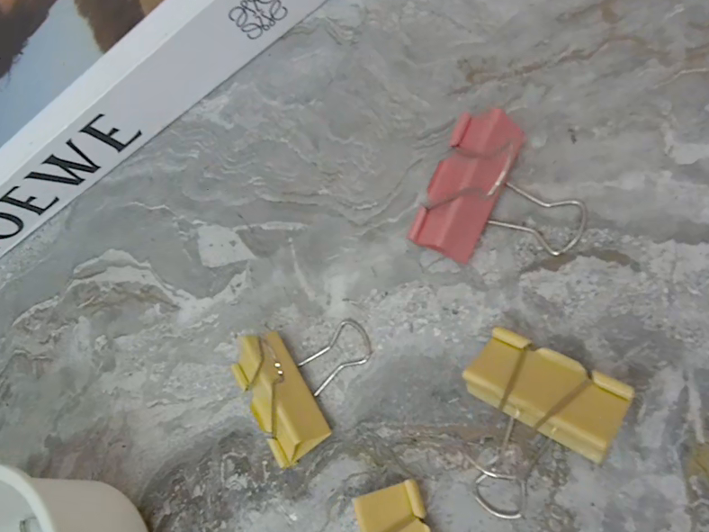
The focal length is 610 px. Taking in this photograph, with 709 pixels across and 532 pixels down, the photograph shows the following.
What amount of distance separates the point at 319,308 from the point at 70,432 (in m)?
0.163

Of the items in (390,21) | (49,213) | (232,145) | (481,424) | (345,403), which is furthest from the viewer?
(49,213)

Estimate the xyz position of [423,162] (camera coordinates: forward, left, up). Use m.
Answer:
(0.262, -0.028, 0.039)

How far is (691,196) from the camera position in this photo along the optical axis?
21.5 centimetres

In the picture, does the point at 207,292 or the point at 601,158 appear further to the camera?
the point at 207,292

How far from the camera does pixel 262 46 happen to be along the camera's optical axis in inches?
12.13

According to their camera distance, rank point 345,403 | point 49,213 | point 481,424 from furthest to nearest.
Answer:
point 49,213, point 345,403, point 481,424

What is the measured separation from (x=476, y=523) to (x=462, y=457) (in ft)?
0.076

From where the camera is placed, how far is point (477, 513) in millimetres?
220

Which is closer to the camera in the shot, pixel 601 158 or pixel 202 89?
pixel 601 158

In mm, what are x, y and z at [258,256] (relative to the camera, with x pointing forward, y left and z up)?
(288, 46, 3)

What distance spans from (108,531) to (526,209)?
0.214 meters

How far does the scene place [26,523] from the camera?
0.311 m

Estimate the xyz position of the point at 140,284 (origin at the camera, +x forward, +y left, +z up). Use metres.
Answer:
(0.316, 0.113, -0.011)

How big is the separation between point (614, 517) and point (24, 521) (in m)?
0.297

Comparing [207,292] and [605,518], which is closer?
[605,518]

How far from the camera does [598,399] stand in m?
0.202

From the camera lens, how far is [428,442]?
0.234 metres

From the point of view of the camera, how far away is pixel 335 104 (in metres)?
0.287

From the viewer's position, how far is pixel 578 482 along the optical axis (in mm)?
208

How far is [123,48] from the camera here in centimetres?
29.7

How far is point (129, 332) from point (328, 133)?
0.141 metres

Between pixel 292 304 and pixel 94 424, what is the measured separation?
0.435 ft
